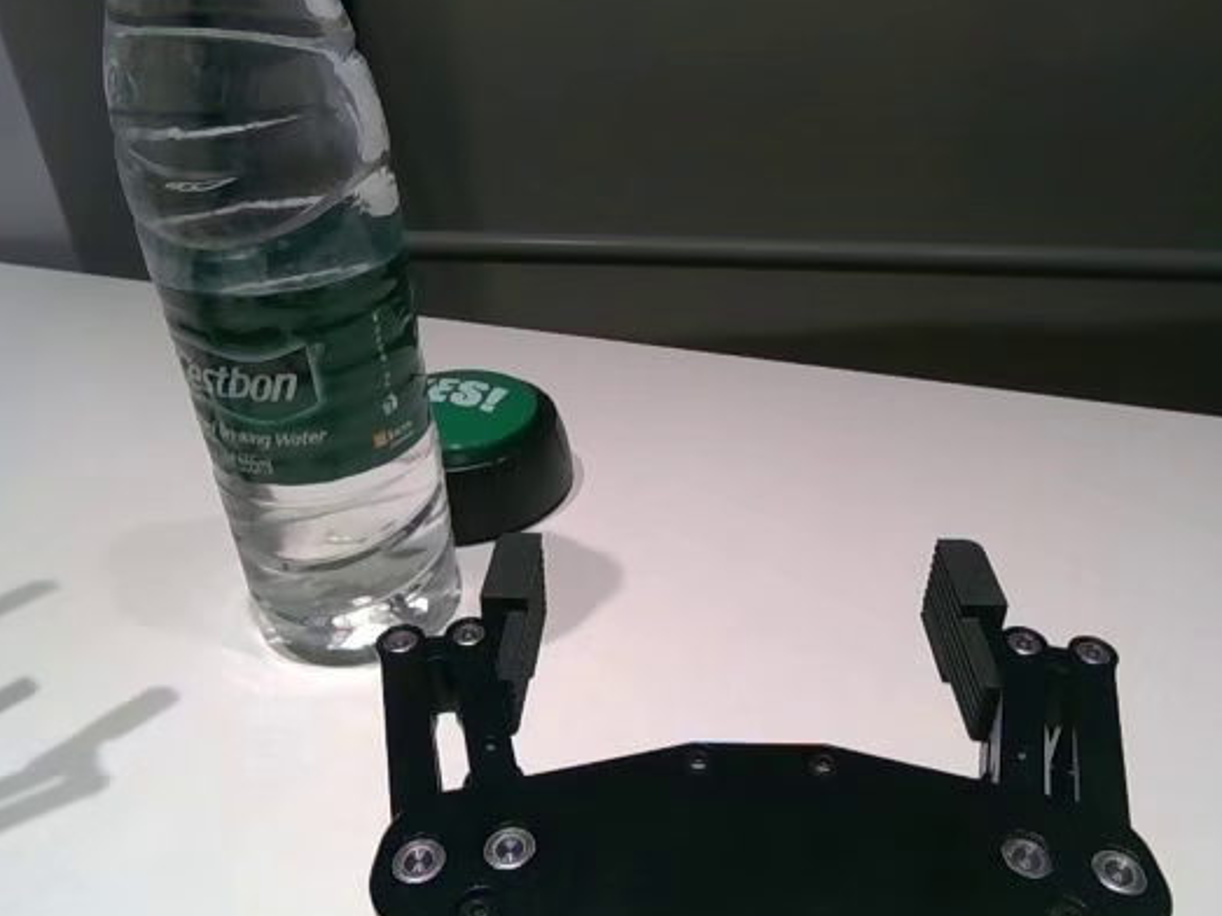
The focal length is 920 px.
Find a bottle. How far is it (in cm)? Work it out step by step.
Location: (253, 146)
Edge pixels: (157, 285), (397, 243)
Size in the image = sqrt((397 - 157)**2 + (285 - 243)**2) = 244 px
Physical size ~ 5.4 cm
Distance = focal length * physical size / size in the image = 920 * 5.4 / 244 = 20.4 cm
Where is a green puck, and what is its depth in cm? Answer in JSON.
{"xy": [508, 456], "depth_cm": 32.1}
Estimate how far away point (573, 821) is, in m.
0.105
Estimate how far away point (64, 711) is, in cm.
26.2
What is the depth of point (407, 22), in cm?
86.5
